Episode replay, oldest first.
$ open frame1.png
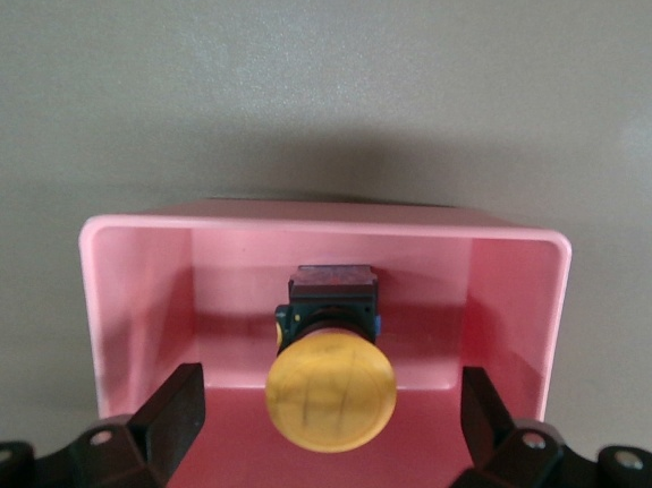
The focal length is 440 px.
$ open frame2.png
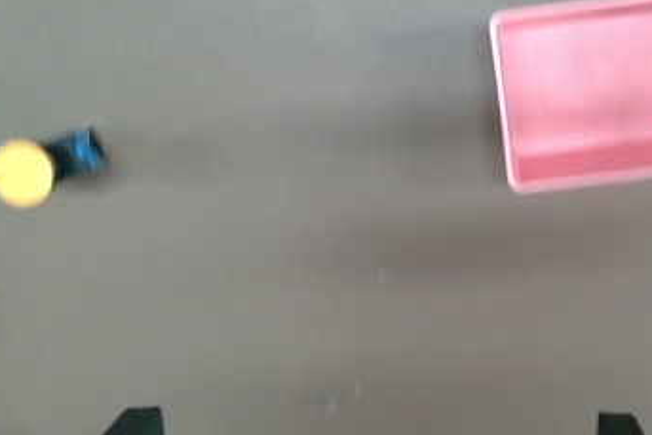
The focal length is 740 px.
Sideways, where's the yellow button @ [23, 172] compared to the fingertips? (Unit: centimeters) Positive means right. -24.3
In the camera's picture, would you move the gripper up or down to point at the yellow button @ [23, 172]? up
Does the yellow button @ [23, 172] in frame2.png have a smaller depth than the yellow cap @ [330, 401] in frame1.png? No.
